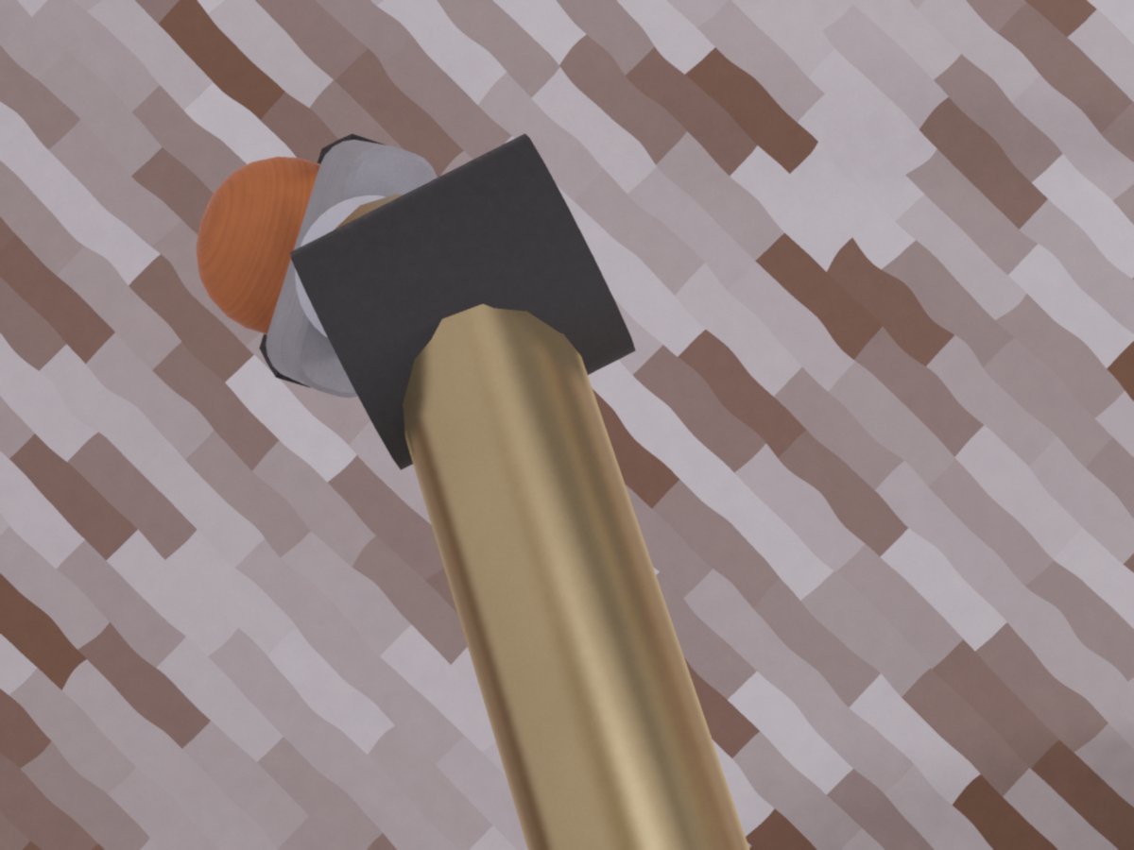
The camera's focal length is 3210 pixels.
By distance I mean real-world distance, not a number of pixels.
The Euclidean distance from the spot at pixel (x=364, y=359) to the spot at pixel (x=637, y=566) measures 4.7 in.
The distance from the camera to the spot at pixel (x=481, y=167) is 42.0 in.
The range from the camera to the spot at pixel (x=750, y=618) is 58.4 in.
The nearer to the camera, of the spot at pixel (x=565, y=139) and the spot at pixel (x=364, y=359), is the spot at pixel (x=364, y=359).
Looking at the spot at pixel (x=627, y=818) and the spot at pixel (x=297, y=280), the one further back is the spot at pixel (x=297, y=280).
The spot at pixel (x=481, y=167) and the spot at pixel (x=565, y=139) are 16.8 in apart.
